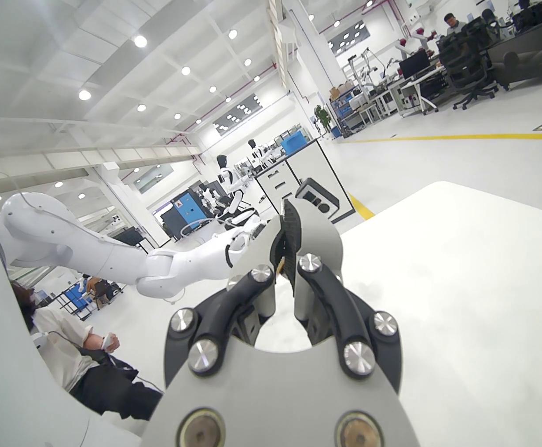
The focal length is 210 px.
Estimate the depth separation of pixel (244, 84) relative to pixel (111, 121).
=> The camera's distance to pixel (244, 84) is greater than its distance to pixel (111, 121) by 1.40m.
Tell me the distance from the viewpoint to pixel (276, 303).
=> Relative to the camera, pixel (276, 303) sits at a depth of 0.54m.
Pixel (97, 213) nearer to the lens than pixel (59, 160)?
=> no
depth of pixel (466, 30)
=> Measured from the camera, pixel (466, 30) is 2.56m away.
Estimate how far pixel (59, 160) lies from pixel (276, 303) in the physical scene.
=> A straight line from pixel (276, 303) to pixel (59, 160) would be 6.28m long.
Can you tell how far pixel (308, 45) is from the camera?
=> The estimated depth of pixel (308, 45) from the camera is 4.78m.
